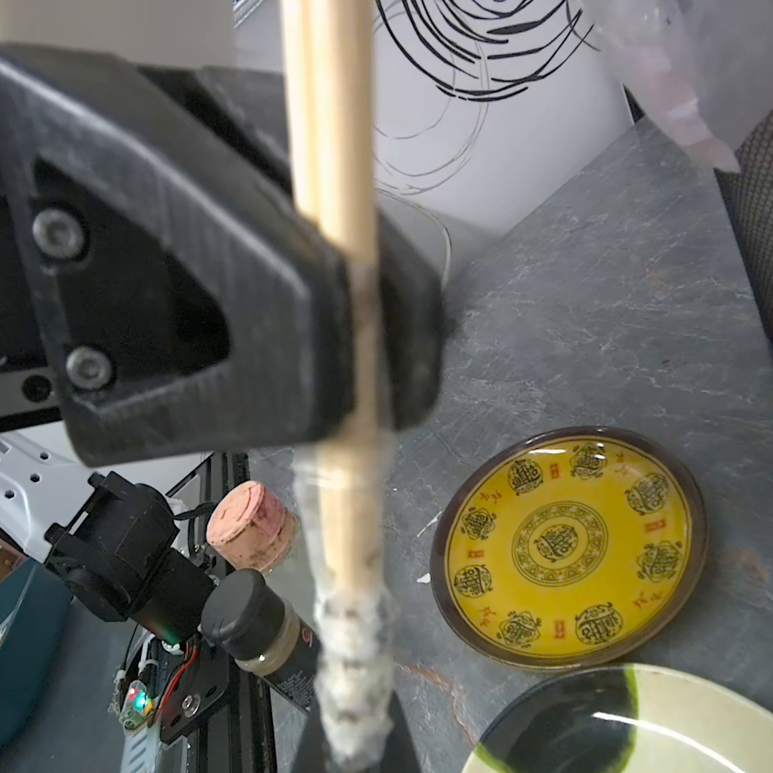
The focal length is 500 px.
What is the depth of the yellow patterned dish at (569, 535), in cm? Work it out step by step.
Real span ≈ 14.6 cm
Edges: (432, 562), (706, 533)
Span in pixels = sqrt((706 - 432)^2 + (562 - 533)^2) = 276 px
Depth = focal length * real span / span in pixels = 500 * 14.6 / 276 = 26.4 cm
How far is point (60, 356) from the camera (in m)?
0.085
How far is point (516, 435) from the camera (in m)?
0.373
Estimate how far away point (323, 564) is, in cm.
6.1
